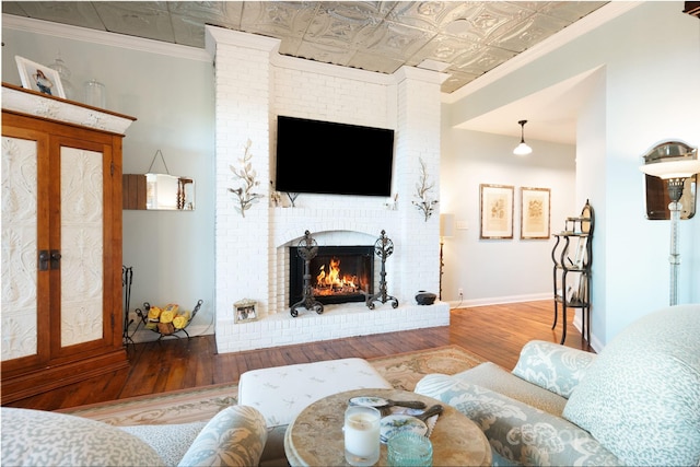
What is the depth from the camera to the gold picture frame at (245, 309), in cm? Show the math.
Edges: (233, 311), (257, 311)
Actual span across the line of sight ≈ 23.6 cm
Apparent span = 257 - 233 = 24 px
Focal length ≈ 340 px
Depth = focal length * actual span / apparent span = 340 * 23.6 / 24 = 334.3 cm
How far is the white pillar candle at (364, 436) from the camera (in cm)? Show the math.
Edges: (362, 406), (361, 466)
Actual span across the line of sight ≈ 16.1 cm
Apparent span = sqrt((362 - 361)^2 + (466 - 406)^2) = 60 px
Depth = focal length * actual span / apparent span = 340 * 16.1 / 60 = 91.2 cm
